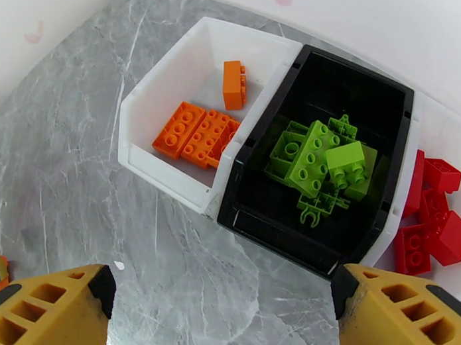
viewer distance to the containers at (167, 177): 0.25 meters
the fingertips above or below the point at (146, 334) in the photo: above
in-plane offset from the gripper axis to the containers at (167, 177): left 0.05 meters / down 0.05 meters
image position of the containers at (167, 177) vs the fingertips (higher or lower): higher
